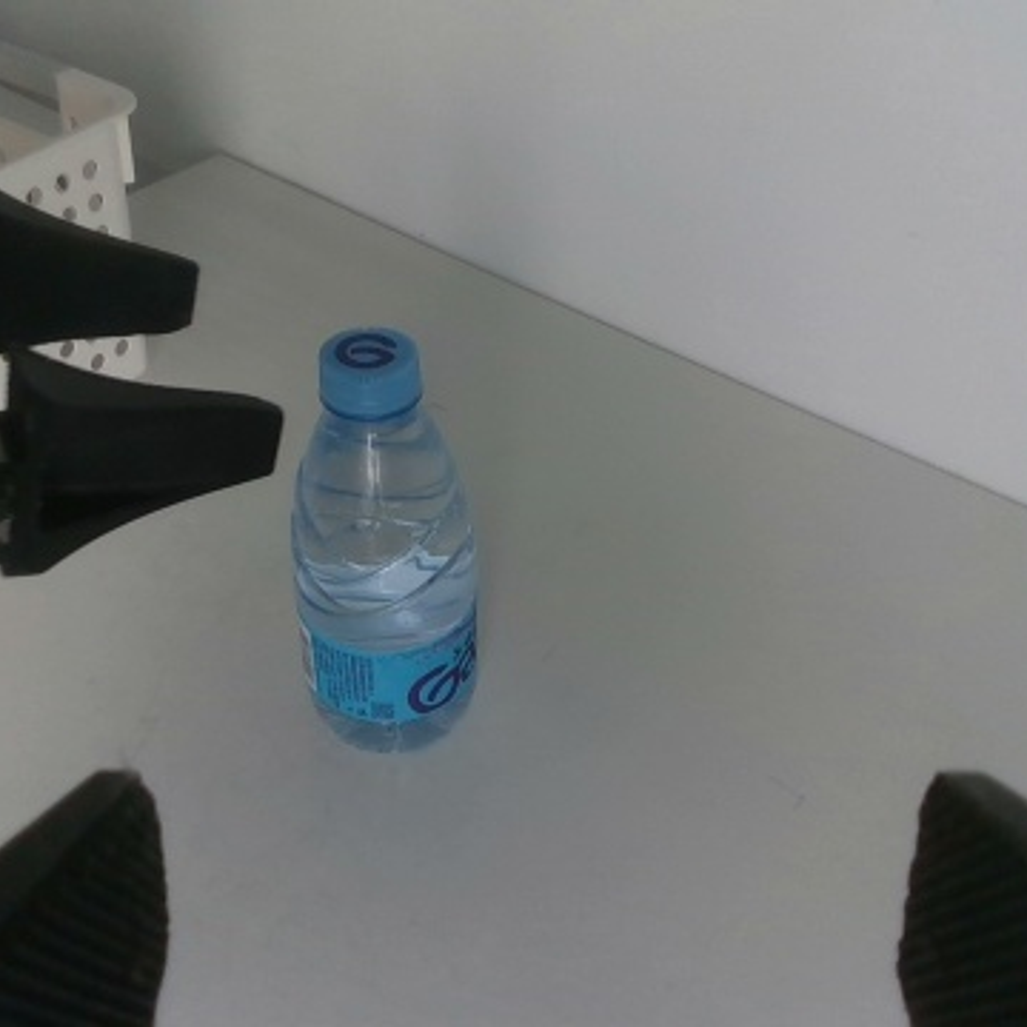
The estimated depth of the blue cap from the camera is 41 cm.
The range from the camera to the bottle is 42 cm.
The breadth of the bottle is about 6 cm.
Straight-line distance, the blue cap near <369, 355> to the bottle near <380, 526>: 6 cm.
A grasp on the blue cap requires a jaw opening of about 3 cm.
